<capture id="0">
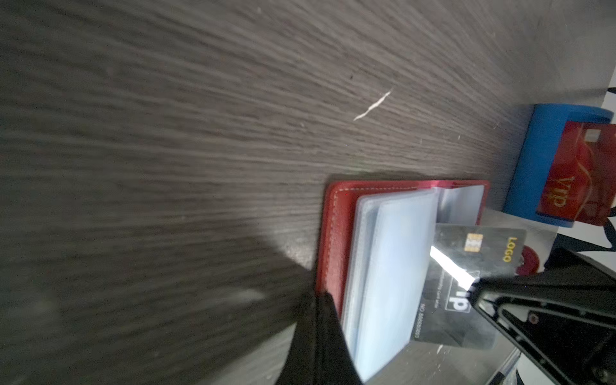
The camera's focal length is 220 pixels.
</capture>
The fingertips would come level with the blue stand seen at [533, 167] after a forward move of 12.9 cm.
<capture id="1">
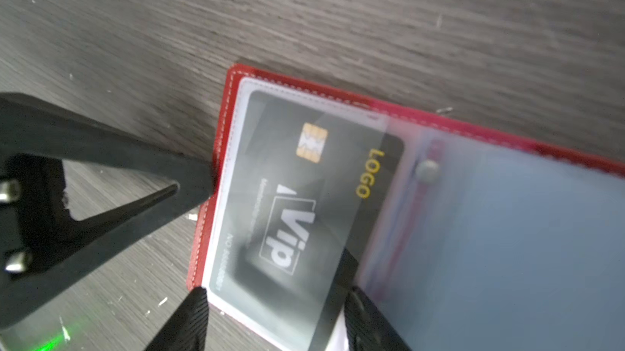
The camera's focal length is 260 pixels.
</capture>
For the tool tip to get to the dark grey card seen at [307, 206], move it 0.7 cm to the right, 3.3 cm up and 0.8 cm forward.
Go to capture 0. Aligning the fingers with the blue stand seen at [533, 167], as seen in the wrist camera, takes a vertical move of 1.1 cm up.
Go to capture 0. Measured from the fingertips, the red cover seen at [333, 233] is 3.5 cm away.
